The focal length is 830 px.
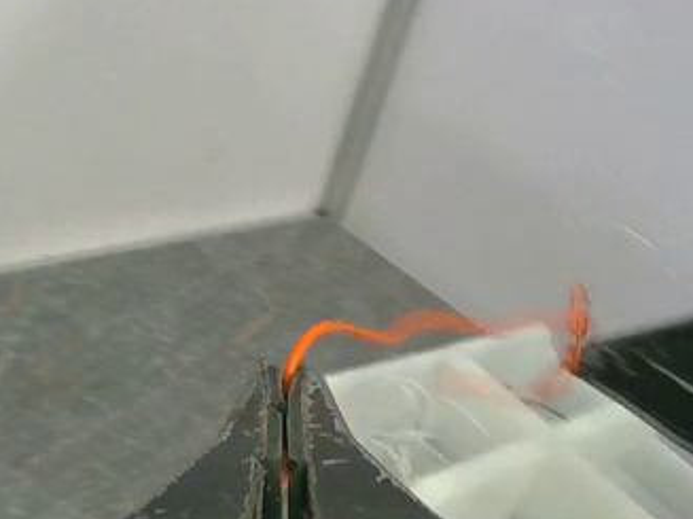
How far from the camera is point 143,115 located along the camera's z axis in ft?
2.652

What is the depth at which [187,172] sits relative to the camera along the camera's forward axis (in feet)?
2.928

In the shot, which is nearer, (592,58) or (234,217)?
(592,58)

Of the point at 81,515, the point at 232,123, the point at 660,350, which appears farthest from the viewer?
the point at 232,123

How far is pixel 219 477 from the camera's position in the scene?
94mm

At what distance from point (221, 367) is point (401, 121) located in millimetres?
432

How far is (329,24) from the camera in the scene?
3.058ft

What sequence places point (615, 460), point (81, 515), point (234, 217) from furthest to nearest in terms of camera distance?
1. point (234, 217)
2. point (615, 460)
3. point (81, 515)

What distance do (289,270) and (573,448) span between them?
37.5 cm

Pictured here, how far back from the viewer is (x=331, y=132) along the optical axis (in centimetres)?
103.4

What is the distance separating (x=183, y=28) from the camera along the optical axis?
2.590ft

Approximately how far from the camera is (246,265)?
2.904ft

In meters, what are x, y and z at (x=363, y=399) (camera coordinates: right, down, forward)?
(0.013, 0.111, 0.656)

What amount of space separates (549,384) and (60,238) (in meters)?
0.504

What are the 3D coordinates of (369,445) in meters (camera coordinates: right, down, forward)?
(0.019, 0.155, 0.689)

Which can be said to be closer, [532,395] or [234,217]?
[532,395]

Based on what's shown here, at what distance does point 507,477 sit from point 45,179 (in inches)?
19.22

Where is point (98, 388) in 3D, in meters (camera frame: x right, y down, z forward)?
(-0.198, 0.103, 0.649)

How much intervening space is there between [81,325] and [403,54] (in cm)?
51.1

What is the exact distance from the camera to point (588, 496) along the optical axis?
61.2 cm

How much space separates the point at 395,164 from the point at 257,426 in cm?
93.4

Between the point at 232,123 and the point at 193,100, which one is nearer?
the point at 193,100

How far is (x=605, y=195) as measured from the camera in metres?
0.867
